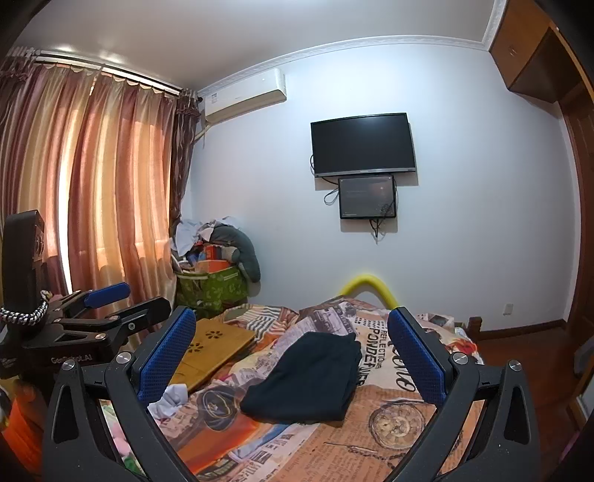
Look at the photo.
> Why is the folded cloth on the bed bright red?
The folded cloth on the bed is dark, nearly black, not bright red.
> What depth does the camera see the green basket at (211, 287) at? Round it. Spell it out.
one hundred fifty-nine centimetres
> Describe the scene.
A gripper with blue pads reaches toward a bed with a printed cover, where a dark folded cloth lies near a flat wooden item. Behind it are a pale wall with a mounted screen and an air conditioner, striped curtains on the left, and a green container heaped with clothes.
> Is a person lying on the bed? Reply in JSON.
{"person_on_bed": false}
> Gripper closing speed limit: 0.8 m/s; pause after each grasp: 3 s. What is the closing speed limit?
The gripper closing speed limit is 0.8 m/s.
